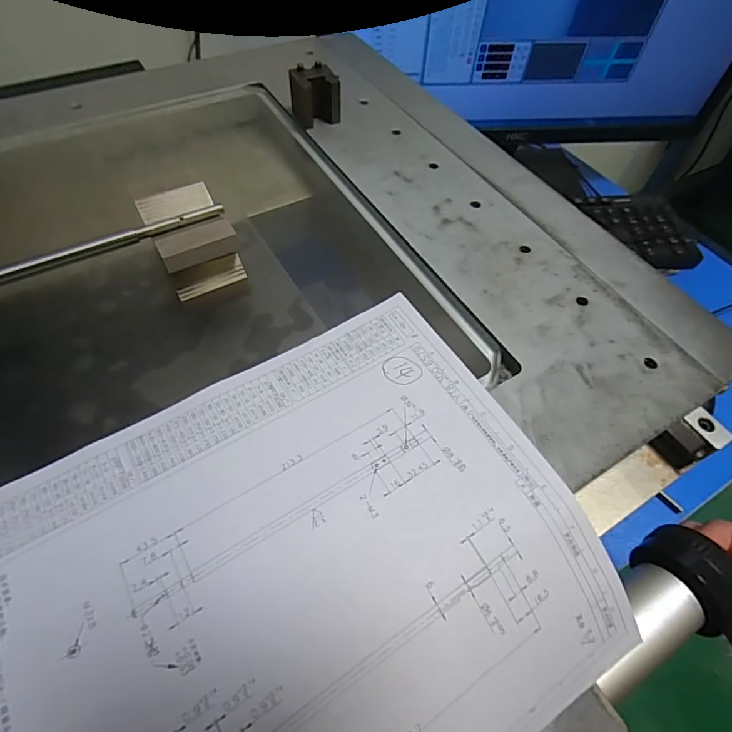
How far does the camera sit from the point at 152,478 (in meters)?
0.197

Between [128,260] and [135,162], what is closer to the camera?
[128,260]

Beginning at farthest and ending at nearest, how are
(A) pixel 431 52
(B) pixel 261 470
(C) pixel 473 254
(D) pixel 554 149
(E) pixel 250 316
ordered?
(D) pixel 554 149
(A) pixel 431 52
(C) pixel 473 254
(E) pixel 250 316
(B) pixel 261 470

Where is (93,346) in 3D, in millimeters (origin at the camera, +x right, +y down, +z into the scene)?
(-139, -10, 232)

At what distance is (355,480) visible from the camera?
200 mm

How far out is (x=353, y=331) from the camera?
24.4 cm

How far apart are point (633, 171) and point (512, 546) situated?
4.769 feet

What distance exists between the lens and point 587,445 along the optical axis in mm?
214

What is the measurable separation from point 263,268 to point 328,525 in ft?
0.502

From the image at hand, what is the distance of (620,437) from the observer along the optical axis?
0.217 metres

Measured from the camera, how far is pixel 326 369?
0.231 metres

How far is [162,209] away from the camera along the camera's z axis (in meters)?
0.238

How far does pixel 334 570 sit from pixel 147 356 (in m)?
0.142

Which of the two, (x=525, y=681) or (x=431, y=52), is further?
(x=431, y=52)

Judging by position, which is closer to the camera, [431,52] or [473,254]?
[473,254]

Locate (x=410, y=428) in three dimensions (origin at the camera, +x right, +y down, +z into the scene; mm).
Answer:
(21, 30, 216)

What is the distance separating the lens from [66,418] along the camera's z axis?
212mm

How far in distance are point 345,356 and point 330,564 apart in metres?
0.101

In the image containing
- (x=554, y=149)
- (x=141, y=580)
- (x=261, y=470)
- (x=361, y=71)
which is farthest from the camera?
(x=554, y=149)

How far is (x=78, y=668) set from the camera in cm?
15.8

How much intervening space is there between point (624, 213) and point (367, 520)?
22.67 inches

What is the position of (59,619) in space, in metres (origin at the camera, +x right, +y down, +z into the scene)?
(-0.112, 0.092, 0.165)

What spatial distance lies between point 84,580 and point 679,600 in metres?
0.268
